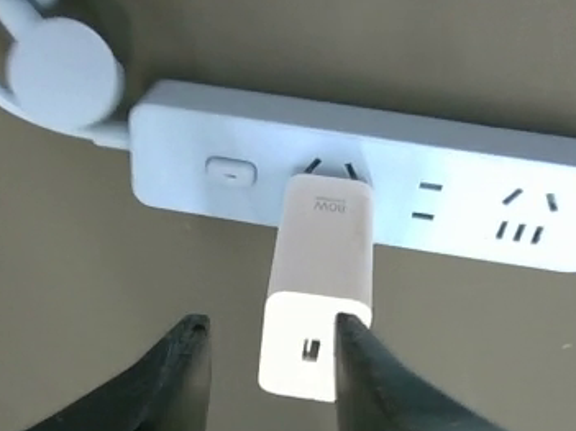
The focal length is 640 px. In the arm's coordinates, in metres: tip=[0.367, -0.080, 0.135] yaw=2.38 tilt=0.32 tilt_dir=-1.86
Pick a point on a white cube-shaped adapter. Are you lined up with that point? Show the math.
White cube-shaped adapter: pixel (320, 279)
Where the gripper would land: (309, 170)
Gap right in the picture ~ 0.008 m
Gap up in the picture ~ -0.014 m
Picture right, in the arm's axes = (cos(yaw), sin(yaw)) = (cos(2.38), sin(2.38)) = (-0.724, 0.690)
Picture up, in the arm's axes = (-sin(yaw), cos(yaw)) = (-0.690, -0.724)
Move = gap right * picture right + gap up * picture up = 0.008 * (-0.724, 0.690) + (-0.014) * (-0.690, -0.724) = (0.004, 0.016) m
Target = tip + move = (0.367, -0.080) + (0.004, 0.016) = (0.371, -0.064) m
Length of the move = sqrt(0.004**2 + 0.016**2) = 0.016 m
Lined up (within 0.02 m)? 0.016 < 0.02, so yes
